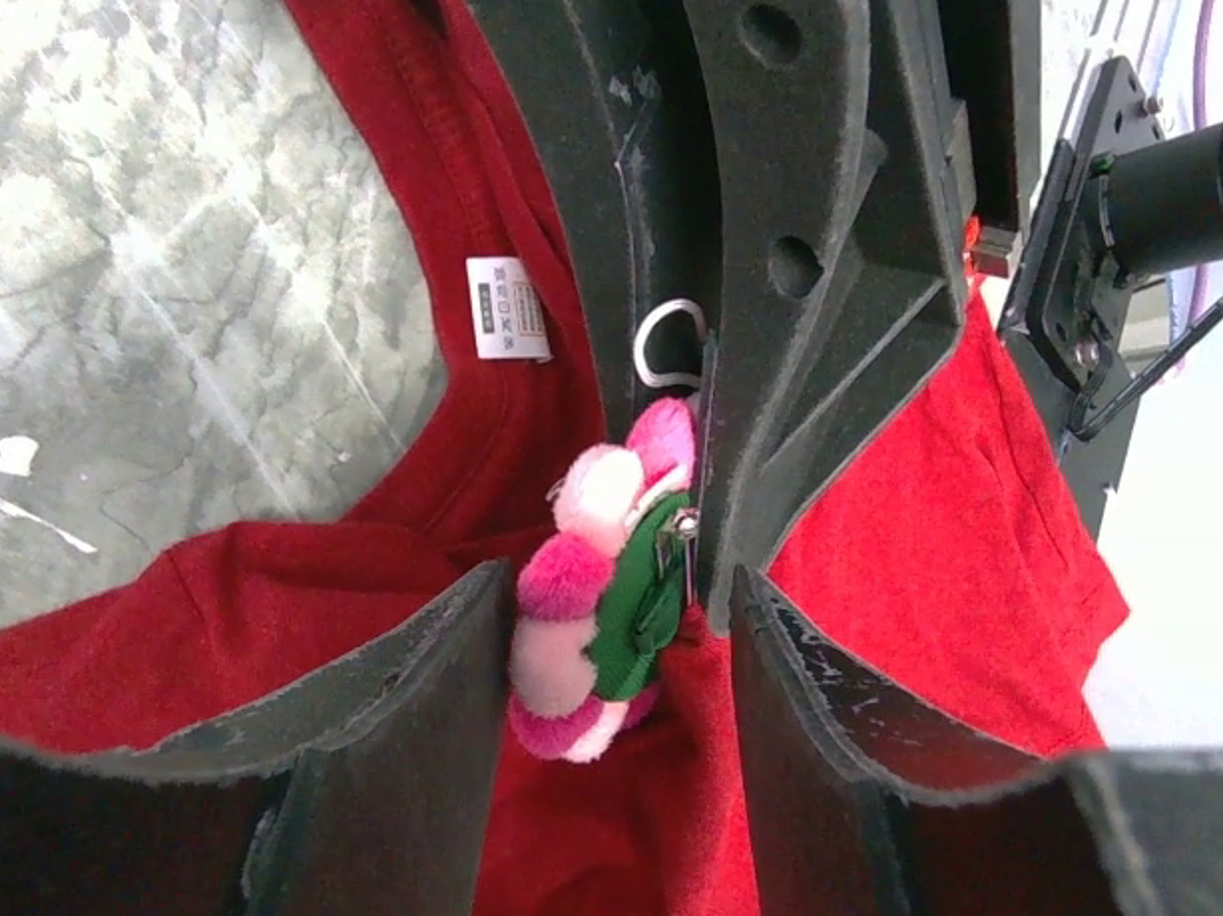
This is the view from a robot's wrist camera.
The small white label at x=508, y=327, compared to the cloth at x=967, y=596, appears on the left side in the image.
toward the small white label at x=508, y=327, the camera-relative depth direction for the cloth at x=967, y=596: closer
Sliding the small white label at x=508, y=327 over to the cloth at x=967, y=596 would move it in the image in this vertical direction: down.
